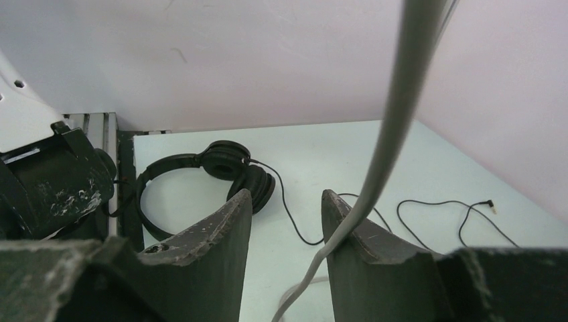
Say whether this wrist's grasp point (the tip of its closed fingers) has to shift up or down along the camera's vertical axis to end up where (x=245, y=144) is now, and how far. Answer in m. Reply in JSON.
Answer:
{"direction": "up", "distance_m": 0.049}

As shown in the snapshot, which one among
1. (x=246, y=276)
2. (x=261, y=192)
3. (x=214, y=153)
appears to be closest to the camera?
(x=246, y=276)

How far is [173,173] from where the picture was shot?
43.6 cm

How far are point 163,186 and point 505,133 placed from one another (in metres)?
0.683

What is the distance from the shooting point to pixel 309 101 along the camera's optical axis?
708 mm

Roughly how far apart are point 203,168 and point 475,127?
2.019 feet

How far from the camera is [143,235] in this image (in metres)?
0.348

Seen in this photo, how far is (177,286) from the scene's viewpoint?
0.053m

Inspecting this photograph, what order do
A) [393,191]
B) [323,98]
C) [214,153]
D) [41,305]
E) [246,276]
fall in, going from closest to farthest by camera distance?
1. [41,305]
2. [246,276]
3. [214,153]
4. [393,191]
5. [323,98]

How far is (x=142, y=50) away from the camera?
0.494 m

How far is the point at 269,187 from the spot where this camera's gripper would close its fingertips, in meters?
0.226

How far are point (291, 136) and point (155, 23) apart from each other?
31.2cm

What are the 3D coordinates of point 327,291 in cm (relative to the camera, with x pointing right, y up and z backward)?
(4.7, -15.1, -33.4)

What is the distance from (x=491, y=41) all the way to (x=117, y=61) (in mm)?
749

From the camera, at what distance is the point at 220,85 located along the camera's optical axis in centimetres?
59.0

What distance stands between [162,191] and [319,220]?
0.227 m

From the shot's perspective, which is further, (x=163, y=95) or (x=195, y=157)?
(x=163, y=95)

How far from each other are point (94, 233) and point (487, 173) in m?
0.727

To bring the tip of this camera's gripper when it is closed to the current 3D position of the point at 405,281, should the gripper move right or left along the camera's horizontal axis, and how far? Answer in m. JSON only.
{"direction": "right", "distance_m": 0.020}

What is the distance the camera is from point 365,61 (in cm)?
70.5

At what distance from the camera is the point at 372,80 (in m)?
0.751

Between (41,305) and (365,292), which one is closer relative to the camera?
(41,305)

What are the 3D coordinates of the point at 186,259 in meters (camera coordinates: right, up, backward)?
(-0.022, -0.022, -0.064)

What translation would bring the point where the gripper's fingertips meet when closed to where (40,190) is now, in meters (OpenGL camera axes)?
(-0.180, -0.004, -0.060)

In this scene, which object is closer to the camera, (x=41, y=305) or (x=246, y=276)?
(x=41, y=305)

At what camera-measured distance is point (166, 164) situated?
16.62 inches

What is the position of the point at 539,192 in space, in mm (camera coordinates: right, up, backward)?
(505, -61, -568)
